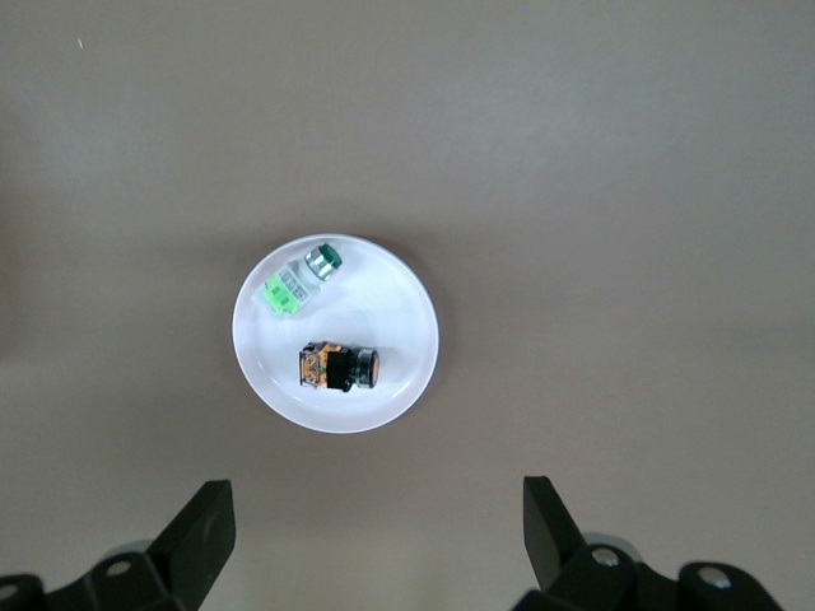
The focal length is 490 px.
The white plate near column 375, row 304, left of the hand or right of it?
Left.

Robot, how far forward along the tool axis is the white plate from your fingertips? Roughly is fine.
0.28 meters.

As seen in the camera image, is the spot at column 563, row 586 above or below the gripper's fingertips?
Below.

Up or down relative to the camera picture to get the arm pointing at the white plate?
Up.

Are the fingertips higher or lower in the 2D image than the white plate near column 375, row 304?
Lower.

